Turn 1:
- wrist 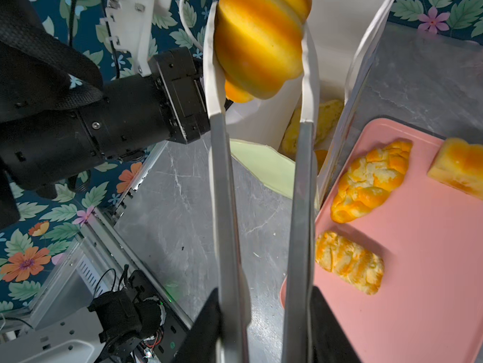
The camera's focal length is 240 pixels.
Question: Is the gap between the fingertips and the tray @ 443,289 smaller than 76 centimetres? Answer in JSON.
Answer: {"result": true}

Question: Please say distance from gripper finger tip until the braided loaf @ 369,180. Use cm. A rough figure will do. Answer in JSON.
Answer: {"result_cm": 37}

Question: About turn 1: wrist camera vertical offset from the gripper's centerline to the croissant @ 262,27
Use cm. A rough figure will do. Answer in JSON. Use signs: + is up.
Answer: {"up_cm": 9}

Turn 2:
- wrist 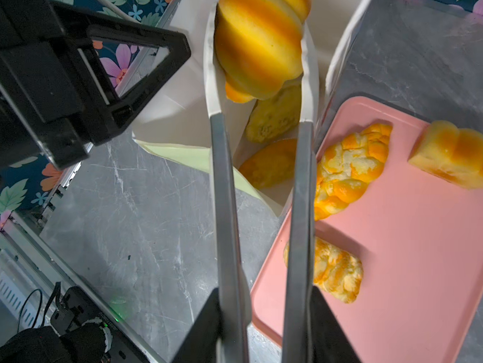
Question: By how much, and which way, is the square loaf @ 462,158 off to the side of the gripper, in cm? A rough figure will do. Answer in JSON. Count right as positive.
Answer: {"right_cm": 25}

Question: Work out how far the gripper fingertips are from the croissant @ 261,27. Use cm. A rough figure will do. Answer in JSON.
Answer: {"result_cm": 11}

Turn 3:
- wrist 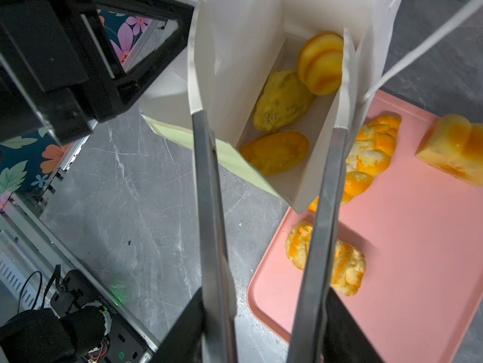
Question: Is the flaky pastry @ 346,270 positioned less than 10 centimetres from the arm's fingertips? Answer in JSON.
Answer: {"result": false}

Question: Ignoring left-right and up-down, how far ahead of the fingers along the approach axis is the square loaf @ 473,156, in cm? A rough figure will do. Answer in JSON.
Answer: {"result_cm": 20}

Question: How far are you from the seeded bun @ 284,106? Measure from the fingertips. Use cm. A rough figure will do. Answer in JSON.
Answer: {"result_cm": 30}

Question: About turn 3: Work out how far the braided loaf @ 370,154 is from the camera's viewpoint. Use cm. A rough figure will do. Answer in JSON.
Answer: {"result_cm": 34}

